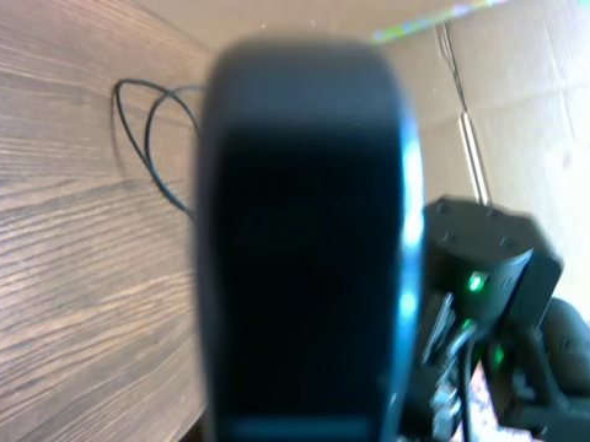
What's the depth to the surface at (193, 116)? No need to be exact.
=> Approximately 25 inches
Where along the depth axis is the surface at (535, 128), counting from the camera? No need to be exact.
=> Approximately 34 inches
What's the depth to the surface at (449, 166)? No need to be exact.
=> Approximately 36 inches
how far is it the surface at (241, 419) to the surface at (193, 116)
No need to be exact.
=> Approximately 24 inches
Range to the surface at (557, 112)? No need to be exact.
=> Approximately 33 inches
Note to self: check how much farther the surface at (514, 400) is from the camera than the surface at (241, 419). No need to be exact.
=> Approximately 6 inches
